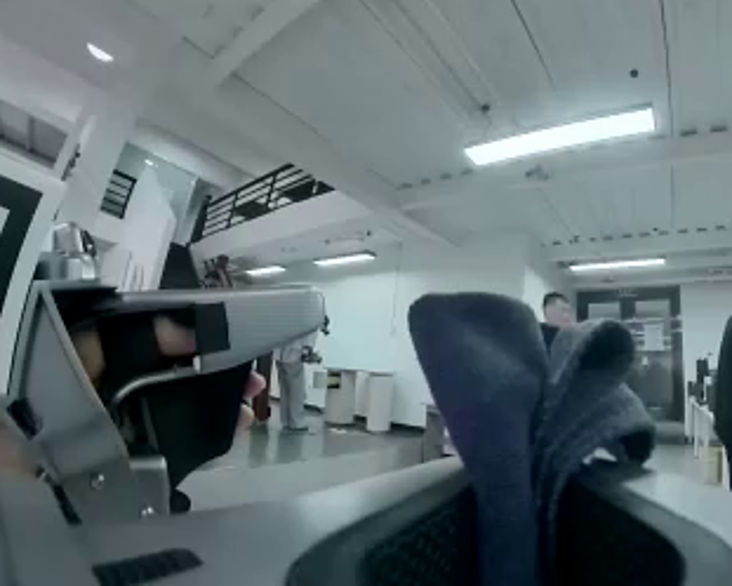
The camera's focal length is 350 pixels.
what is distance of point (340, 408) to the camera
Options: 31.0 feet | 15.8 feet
15.8 feet
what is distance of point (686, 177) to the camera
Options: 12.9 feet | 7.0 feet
7.0 feet
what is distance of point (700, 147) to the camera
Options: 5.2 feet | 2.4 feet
5.2 feet
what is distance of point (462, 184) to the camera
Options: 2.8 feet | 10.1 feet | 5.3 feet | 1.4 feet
10.1 feet
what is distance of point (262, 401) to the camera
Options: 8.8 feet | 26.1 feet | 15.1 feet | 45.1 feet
15.1 feet
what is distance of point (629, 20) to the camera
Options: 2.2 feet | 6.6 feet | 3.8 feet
3.8 feet
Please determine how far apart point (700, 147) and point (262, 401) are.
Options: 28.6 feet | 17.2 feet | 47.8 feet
17.2 feet
